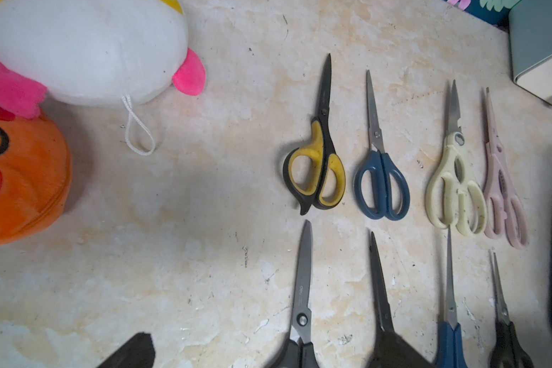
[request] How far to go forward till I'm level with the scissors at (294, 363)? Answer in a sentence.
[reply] It's 58 millimeters.
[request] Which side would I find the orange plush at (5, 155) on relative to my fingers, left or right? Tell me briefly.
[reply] My answer: left.
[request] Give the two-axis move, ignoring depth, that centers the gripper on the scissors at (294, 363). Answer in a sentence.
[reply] Shift it 19 millimeters right and 105 millimeters down.
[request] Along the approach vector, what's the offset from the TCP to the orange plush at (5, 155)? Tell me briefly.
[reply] Estimated 65 millimeters.
